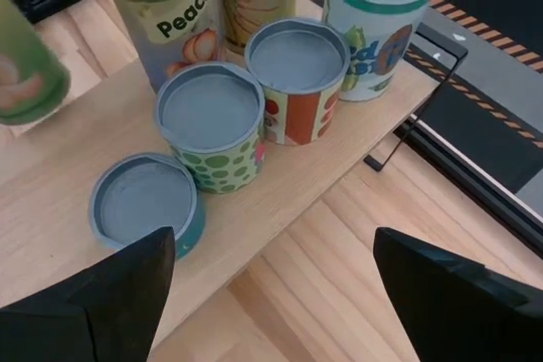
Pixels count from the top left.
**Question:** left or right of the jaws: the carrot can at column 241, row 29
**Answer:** left

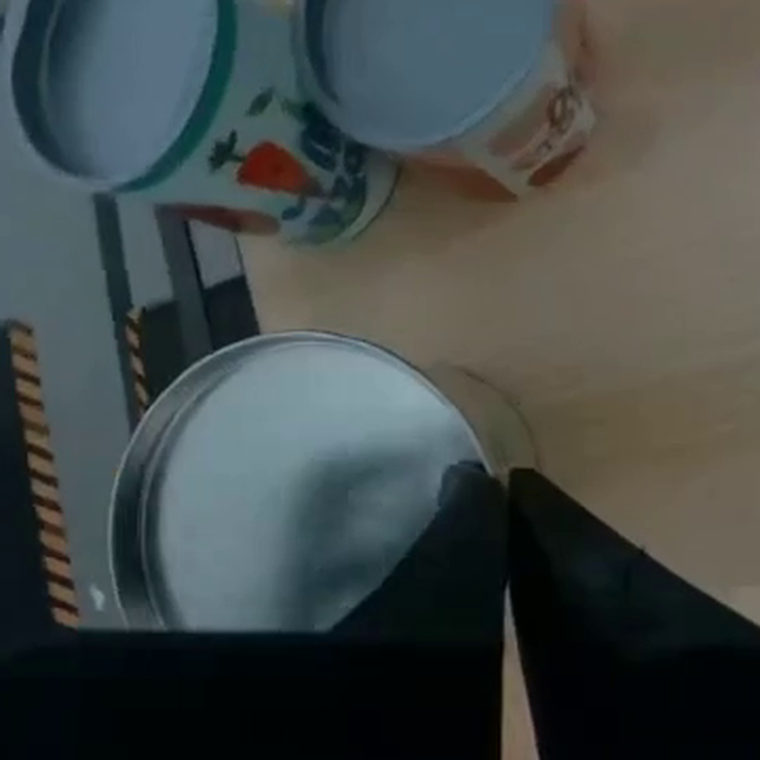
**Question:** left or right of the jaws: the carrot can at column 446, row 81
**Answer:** left

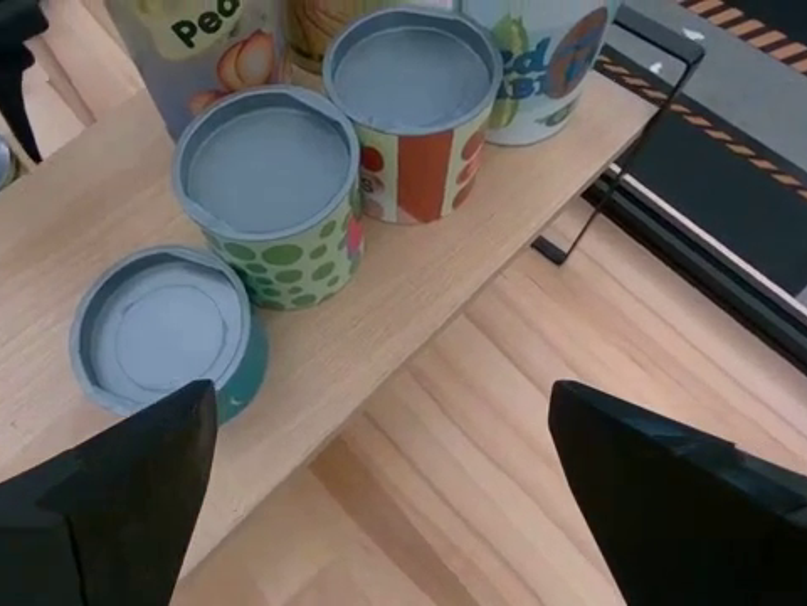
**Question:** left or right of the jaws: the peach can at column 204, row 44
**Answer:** left

